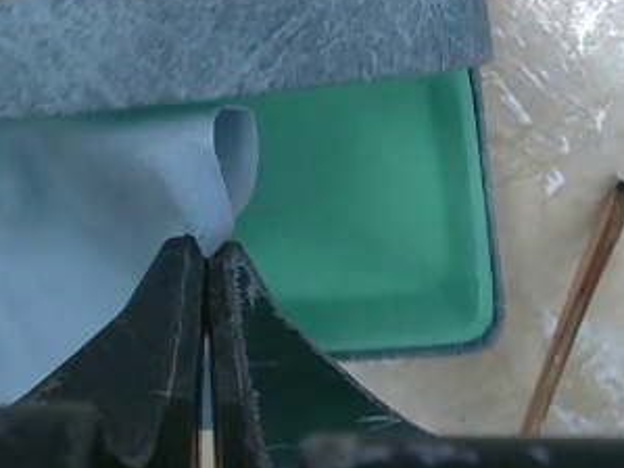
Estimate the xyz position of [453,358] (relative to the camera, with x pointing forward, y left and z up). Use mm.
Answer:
(212, -31, -27)

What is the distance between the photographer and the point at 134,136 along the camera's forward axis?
0.471ft

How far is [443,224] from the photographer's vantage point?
19.1 cm

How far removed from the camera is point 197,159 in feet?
0.44

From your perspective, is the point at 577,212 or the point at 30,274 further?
the point at 577,212

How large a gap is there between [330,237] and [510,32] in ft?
0.19

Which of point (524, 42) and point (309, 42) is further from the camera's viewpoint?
point (524, 42)

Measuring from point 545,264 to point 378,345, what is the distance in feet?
0.13

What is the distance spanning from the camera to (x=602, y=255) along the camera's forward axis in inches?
7.87

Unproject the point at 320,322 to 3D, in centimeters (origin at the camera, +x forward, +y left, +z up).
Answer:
(20.2, -0.1, -1.9)

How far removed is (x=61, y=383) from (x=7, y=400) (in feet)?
0.33

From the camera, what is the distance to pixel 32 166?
16.5 cm

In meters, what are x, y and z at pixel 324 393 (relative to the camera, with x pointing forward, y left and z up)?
(0.087, -0.001, -0.015)

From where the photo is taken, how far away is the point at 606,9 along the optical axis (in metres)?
0.19

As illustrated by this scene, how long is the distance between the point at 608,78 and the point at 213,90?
0.11 metres

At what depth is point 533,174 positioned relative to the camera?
0.20 meters

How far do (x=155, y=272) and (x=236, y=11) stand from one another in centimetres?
3.7

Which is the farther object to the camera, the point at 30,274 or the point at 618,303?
the point at 618,303

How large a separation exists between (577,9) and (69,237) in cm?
11.1

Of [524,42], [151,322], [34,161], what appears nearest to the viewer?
[151,322]

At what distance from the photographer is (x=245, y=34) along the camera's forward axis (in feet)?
0.37

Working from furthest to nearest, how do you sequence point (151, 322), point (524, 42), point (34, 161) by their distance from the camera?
point (524, 42)
point (34, 161)
point (151, 322)

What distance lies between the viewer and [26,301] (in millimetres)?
173
